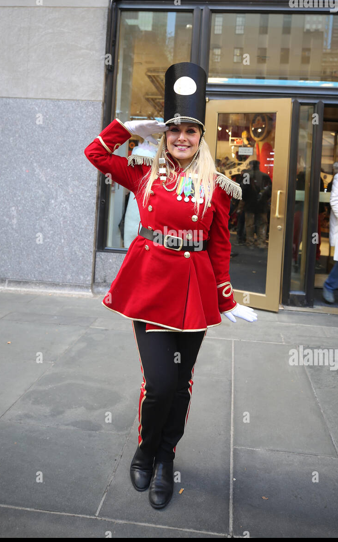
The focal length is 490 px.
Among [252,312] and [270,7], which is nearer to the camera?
[252,312]

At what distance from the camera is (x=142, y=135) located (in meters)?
2.59

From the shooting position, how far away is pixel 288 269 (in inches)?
252

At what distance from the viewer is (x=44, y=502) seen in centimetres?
249

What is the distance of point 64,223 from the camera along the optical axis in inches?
257

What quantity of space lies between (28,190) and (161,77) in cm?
238

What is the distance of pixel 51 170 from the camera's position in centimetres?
647

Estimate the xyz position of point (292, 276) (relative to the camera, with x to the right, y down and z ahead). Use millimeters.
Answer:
(1644, 67, 6521)

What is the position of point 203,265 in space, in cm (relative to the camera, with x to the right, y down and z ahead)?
(18, -3, 256)

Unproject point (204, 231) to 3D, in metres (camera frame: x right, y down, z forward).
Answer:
(0.19, -0.21, 2.58)

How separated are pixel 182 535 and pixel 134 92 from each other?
18.8 ft

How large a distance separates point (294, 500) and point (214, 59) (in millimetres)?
5529

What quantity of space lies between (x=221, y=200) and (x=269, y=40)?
4.61 m

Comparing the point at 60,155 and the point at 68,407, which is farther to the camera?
the point at 60,155

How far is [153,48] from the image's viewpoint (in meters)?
6.62

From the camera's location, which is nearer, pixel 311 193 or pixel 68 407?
pixel 68 407

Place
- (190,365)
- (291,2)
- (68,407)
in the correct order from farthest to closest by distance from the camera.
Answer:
(291,2), (68,407), (190,365)

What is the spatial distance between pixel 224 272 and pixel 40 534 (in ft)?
5.11

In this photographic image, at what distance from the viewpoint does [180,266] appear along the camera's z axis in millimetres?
2476

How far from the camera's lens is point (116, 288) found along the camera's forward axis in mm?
2567

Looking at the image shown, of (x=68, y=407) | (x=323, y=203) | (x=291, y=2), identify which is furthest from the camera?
(x=323, y=203)

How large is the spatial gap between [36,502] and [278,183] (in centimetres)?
462

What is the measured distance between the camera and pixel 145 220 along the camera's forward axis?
2552mm
